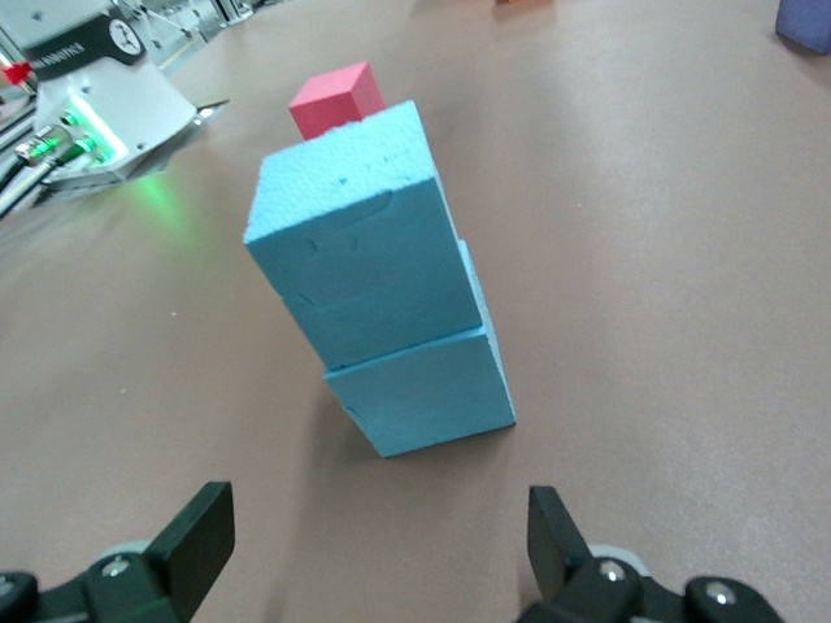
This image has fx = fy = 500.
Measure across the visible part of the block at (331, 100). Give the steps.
Physical span ≈ 8.0 cm
Opposite edges: (293, 115), (375, 83)
Span in pixels = √((375 − 293)² + (115 − 83)²) = 88 px
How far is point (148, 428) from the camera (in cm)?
28.3
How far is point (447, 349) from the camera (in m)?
0.179
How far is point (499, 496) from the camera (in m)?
0.197
